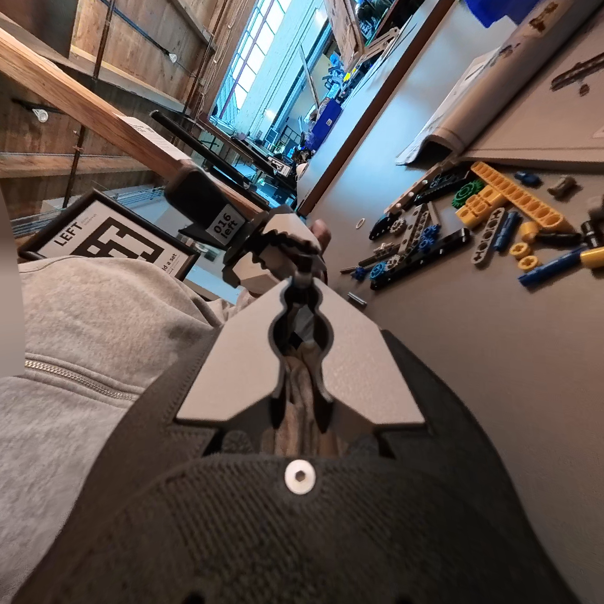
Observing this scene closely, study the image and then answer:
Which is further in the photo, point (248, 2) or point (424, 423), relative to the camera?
point (248, 2)

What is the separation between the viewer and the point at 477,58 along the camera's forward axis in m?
0.30

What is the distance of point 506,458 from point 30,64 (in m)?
2.54

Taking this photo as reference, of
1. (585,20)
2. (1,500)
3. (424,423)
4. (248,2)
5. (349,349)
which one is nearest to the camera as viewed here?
(424,423)

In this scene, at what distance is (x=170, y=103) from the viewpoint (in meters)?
4.31

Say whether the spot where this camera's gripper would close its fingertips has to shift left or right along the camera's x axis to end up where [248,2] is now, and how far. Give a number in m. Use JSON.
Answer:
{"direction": "left", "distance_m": 0.919}

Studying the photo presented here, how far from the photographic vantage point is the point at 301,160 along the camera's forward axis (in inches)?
101.86

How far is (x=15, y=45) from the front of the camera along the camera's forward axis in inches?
56.20

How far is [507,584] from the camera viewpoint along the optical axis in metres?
0.04

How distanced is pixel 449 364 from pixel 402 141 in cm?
38.1

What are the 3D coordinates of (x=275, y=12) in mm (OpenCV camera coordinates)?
(-491, -5339, 4677)

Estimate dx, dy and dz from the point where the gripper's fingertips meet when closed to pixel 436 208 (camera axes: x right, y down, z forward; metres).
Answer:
(0.116, -0.066, 0.065)

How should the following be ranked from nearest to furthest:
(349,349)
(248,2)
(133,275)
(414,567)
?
1. (414,567)
2. (349,349)
3. (133,275)
4. (248,2)

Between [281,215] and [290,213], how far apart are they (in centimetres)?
1.4

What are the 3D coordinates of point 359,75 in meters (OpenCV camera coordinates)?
(0.932, -3.683, 4.112)

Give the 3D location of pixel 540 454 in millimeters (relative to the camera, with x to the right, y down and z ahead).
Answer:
(82, 52, 87)

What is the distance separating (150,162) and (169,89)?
4.06 metres

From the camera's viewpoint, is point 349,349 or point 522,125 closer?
point 349,349

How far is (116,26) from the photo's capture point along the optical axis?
9.726 feet

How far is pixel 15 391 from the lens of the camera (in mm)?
185

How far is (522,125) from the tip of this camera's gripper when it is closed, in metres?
0.18

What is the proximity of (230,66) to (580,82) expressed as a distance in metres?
6.66

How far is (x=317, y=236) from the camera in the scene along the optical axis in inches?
10.02

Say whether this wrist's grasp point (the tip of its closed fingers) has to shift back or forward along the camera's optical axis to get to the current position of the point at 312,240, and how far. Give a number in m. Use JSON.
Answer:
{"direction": "forward", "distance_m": 0.019}

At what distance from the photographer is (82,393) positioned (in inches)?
7.97

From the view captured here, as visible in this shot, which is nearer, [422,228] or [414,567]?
[414,567]

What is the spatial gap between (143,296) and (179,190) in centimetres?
13.9
